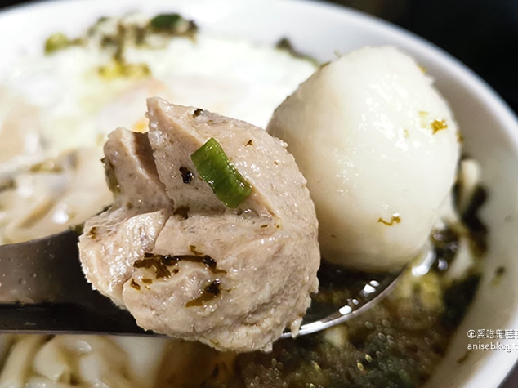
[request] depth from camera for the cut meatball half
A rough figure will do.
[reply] Roughly 117 mm
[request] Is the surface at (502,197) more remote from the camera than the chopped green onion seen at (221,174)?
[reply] Yes
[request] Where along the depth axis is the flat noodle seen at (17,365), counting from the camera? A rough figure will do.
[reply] Roughly 151 mm
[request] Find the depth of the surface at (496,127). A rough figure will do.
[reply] Roughly 170 mm
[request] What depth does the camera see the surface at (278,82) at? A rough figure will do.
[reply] Roughly 197 mm
